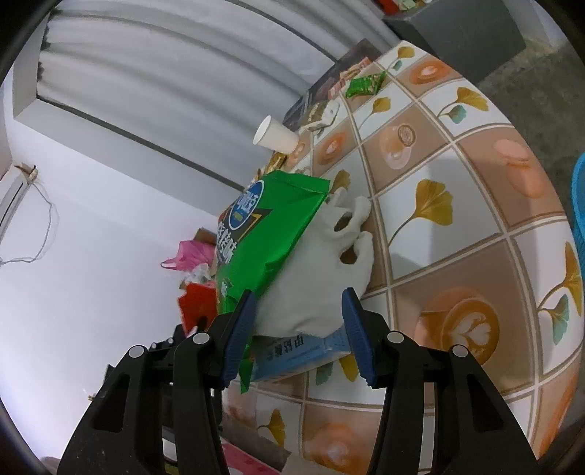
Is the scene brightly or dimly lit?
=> Brightly lit
How far from the camera would you say the blue box located at (x=292, y=352) is (inches)? A rough figure will do. Just the number.
=> 7
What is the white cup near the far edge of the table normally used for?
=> It is normally used for holding drinks.
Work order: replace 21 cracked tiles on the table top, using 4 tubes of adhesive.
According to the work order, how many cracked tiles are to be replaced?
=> The work order says 21 cracked tiles are to be replaced.
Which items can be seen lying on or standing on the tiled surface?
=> Green bag, crumpled white plastic, blue box, white cup, small green wrapper
